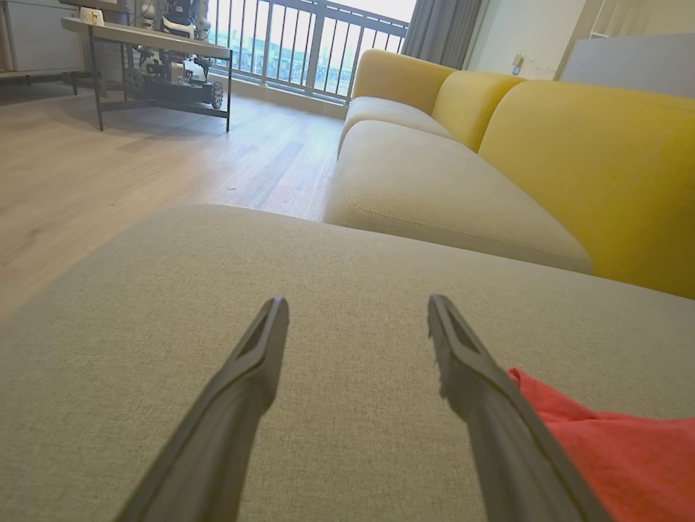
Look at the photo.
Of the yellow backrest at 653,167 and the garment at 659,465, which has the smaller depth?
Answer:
the garment
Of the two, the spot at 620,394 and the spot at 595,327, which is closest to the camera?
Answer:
the spot at 620,394
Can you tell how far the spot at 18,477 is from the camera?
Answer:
approx. 0.166 meters
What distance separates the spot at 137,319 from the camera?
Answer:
approx. 0.269 meters
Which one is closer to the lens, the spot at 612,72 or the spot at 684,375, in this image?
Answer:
the spot at 684,375
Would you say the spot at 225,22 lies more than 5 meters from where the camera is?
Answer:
no
